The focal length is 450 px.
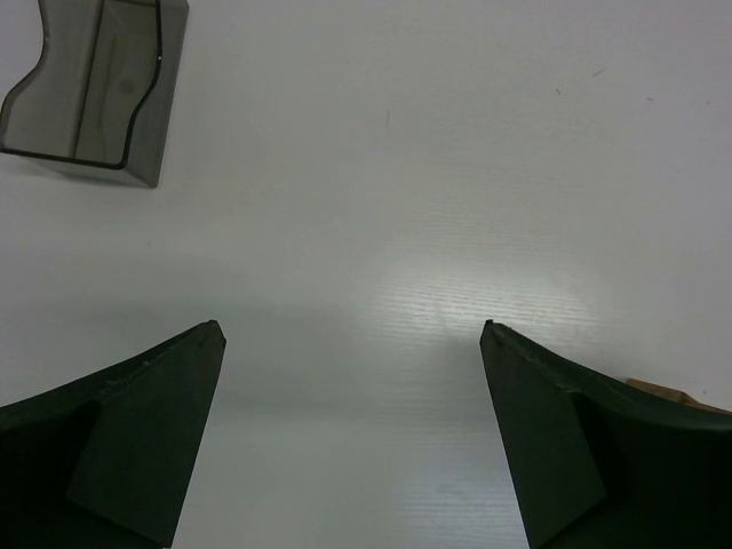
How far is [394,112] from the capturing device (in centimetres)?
36.6

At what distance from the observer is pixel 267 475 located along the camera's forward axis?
1.108ft

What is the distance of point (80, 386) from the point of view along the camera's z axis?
8.8 centimetres

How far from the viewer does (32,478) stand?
0.064 metres

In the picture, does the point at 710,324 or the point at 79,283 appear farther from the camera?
the point at 710,324

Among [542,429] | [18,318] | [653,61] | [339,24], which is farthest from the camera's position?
[653,61]

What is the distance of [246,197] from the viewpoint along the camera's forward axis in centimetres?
35.0

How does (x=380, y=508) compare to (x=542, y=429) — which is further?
(x=380, y=508)

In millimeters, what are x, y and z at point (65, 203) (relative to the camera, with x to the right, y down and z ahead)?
(-231, -55, 337)

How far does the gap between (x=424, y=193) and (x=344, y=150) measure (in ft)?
0.241

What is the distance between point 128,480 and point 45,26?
34.3 cm

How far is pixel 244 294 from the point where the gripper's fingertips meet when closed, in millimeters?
216

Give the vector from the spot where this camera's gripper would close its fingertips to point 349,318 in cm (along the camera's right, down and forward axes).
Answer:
(-1.0, 1.6, 20.2)

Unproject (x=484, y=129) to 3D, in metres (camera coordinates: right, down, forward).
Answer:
(0.095, -0.121, 0.372)

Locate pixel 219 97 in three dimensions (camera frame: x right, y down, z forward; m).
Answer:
(-0.120, -0.140, 0.353)

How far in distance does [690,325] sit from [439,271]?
0.727 feet

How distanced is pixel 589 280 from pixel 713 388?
14.1 cm

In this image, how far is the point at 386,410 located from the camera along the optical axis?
0.349 metres

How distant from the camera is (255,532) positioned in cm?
33.4

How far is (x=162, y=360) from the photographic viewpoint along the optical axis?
0.106 meters

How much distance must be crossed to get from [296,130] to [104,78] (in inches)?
5.98

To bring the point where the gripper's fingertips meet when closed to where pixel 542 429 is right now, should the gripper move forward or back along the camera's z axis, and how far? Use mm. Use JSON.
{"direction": "back", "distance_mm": 52}

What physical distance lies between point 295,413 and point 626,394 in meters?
0.292

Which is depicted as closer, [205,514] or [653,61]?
[205,514]

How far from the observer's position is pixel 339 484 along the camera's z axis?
342 mm

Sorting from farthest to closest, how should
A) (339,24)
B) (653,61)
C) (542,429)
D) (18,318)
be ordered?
(653,61), (339,24), (18,318), (542,429)

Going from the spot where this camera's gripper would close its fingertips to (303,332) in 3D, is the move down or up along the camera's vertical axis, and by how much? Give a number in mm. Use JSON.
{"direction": "down", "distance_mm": 26}
